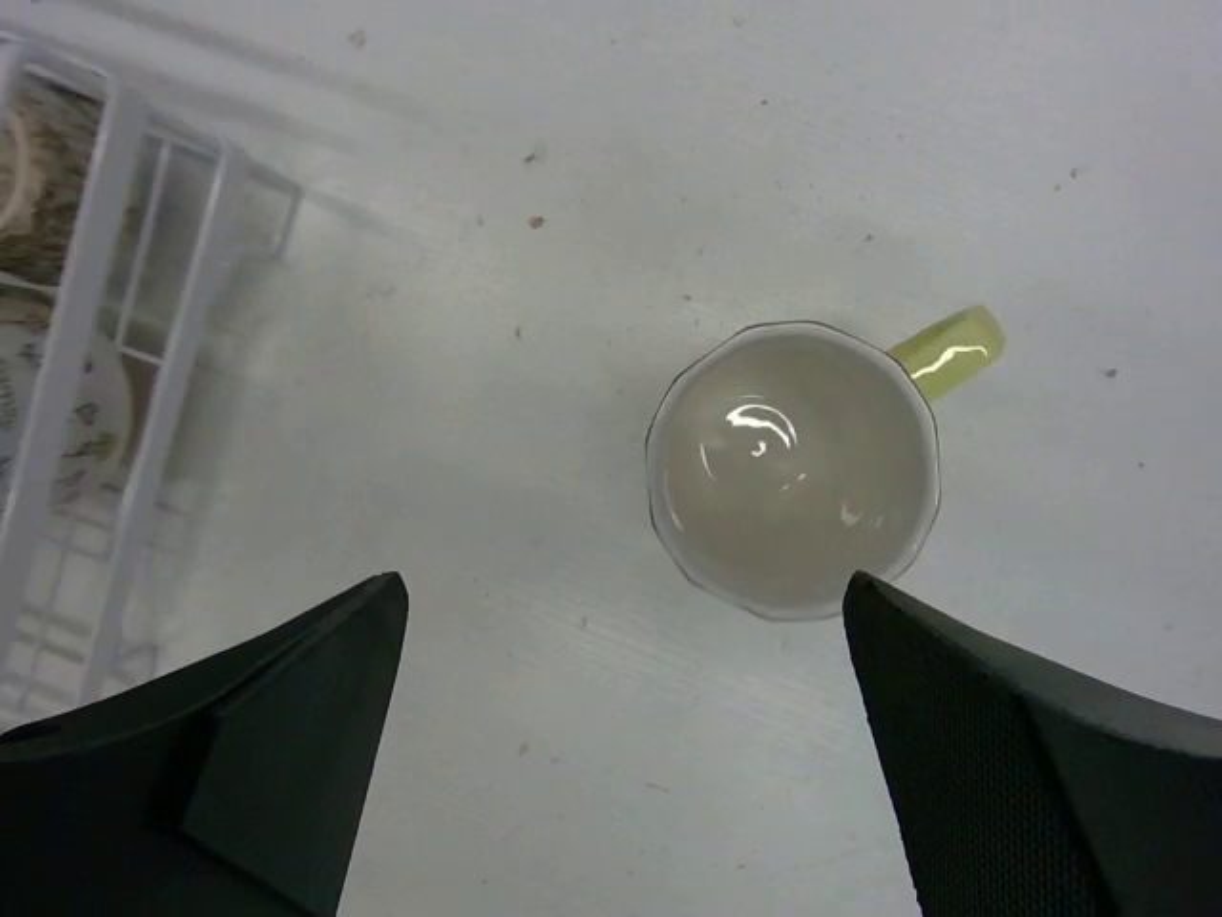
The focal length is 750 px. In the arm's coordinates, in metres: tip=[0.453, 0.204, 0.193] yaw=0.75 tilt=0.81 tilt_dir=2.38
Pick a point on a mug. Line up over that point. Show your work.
Mug: pixel (791, 444)
Where the gripper would land: (651, 482)
Offset right in the image ≈ 0.060 m
Offset up in the image ≈ 0.017 m
Image right, in the arm's axes = (cos(yaw), sin(yaw)) = (cos(0.75), sin(0.75)) = (0.732, 0.682)
Image up, in the arm's axes = (-sin(yaw), cos(yaw)) = (-0.682, 0.732)
Move = offset right × image right + offset up × image up = 0.060 × (0.732, 0.682) + 0.017 × (-0.682, 0.732) = (0.032, 0.053) m
New position = tip + move = (0.453, 0.204) + (0.032, 0.053) = (0.485, 0.257) m
Length of the move = √(0.032² + 0.053²) = 0.062 m
Lined up before moving (within 0.02 m)? 0.062 ≥ 0.02, so no
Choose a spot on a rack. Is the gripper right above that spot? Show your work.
Rack: pixel (90, 543)
Where the gripper would land: (651, 482)
Offset right in the image ≈ -0.261 m
Offset up in the image ≈ -0.029 m
Image right, in the arm's axes = (cos(yaw), sin(yaw)) = (cos(0.75), sin(0.75)) = (0.732, 0.682)
Image up, in the arm's axes = (-sin(yaw), cos(yaw)) = (-0.682, 0.732)
Move = offset right × image right + offset up × image up = -0.261 × (0.732, 0.682) + (-0.029) × (-0.682, 0.732) = (-0.171, -0.199) m
New position = tip + move = (0.453, 0.204) + (-0.171, -0.199) = (0.282, 0.005) m
Length of the move = √((-0.171)² + (-0.199)²) = 0.262 m
Lined up (within 0.02 m)? 0.262 ≥ 0.02, so no
